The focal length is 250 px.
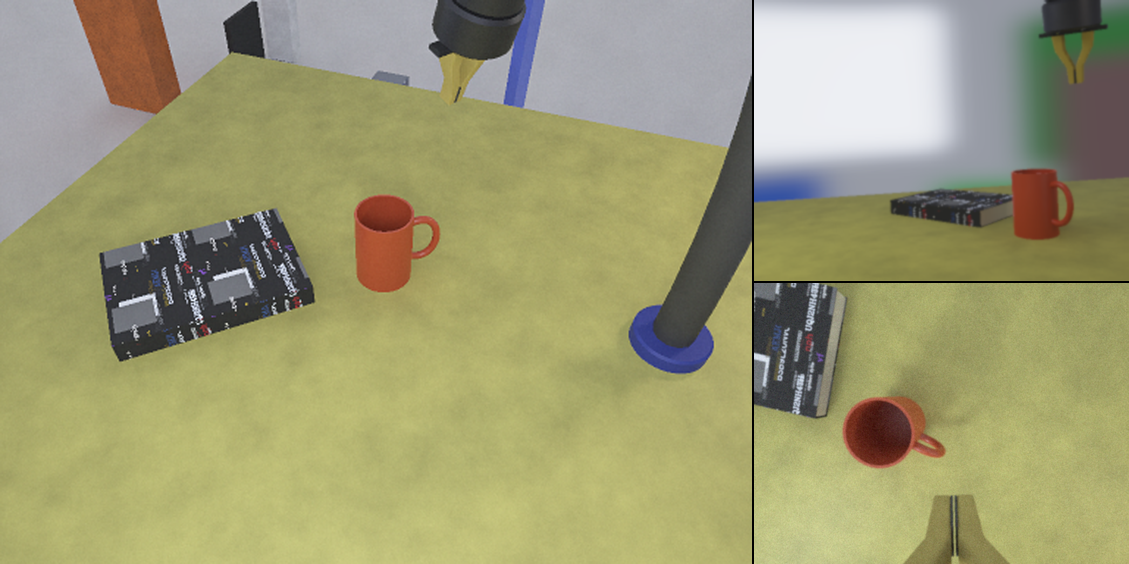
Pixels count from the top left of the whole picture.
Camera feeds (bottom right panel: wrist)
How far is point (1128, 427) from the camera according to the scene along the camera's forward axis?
0.343m

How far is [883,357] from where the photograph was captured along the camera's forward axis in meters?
0.348

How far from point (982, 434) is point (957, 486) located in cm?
8.5

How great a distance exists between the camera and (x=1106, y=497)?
1.169ft

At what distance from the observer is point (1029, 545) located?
1.214 ft

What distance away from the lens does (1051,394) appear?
13.51 inches

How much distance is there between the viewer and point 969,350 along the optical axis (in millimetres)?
341

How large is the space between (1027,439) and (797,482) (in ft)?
1.112

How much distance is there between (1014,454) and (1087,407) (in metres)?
0.120

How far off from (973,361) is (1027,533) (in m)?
0.265

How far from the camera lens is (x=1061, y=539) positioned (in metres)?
0.367

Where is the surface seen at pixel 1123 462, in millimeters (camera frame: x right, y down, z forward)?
(262, 56, 349)

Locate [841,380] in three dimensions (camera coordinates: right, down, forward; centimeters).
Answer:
(-13.8, -6.0, 35.4)

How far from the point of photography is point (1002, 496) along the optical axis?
0.363 m
